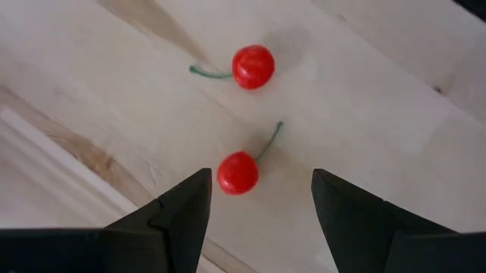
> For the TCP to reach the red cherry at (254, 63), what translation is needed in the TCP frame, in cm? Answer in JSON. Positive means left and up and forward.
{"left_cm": 0.5, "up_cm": 4.8, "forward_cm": 4.9}
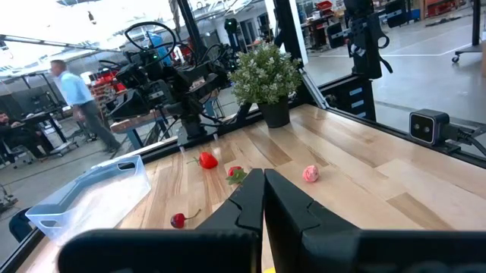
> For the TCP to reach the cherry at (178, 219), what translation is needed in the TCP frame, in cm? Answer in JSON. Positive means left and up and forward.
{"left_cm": 11.9, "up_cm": -20.3, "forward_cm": 23.1}
